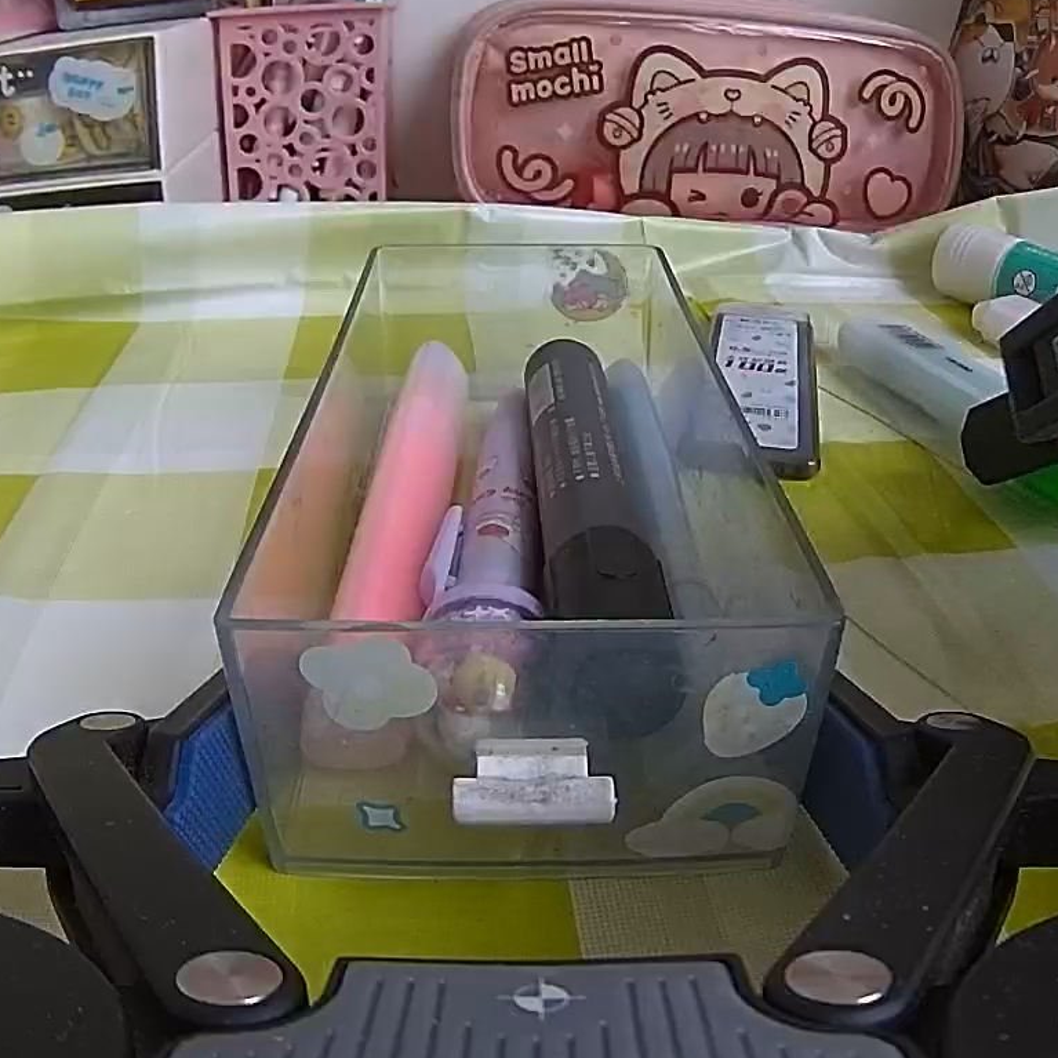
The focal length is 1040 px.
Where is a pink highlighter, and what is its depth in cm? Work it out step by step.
Pixel: (415, 466)
Opposite edges: (371, 477), (452, 497)
Apparent size = sqrt((452 - 371)**2 + (497 - 477)**2) = 83 px
True size ~ 1.7 cm
Depth = focal length * true size / apparent size = 1040 * 1.7 / 83 = 21.3 cm
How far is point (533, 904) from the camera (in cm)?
12.8
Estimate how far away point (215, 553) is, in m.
0.206
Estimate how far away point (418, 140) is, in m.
0.461
